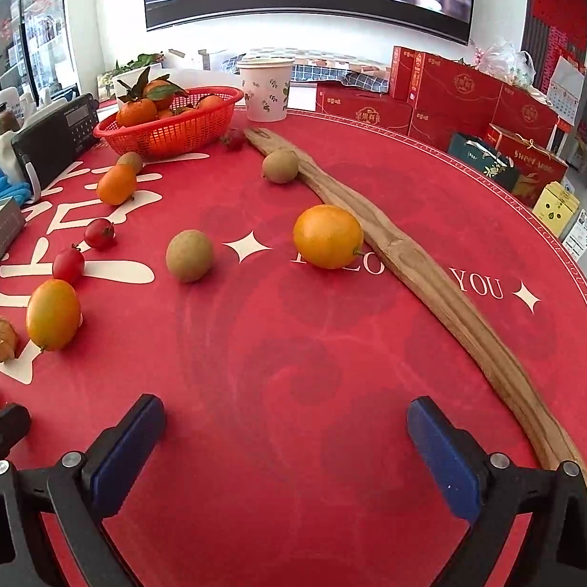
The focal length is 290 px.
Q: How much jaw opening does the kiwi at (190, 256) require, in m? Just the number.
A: 0.027
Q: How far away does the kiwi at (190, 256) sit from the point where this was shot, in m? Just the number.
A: 0.139
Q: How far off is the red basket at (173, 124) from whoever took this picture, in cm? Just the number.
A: 20.8
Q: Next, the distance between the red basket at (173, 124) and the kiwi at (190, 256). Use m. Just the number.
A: 0.165
